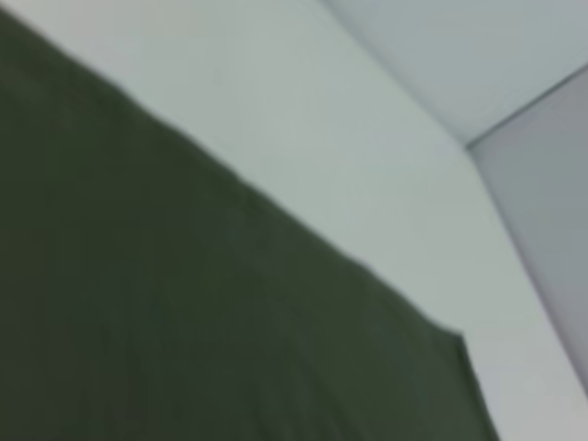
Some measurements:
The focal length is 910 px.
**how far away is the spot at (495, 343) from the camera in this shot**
31.8 inches.

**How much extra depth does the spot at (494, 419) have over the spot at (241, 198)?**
6.1 inches.

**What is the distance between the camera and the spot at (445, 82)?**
43.5 inches.

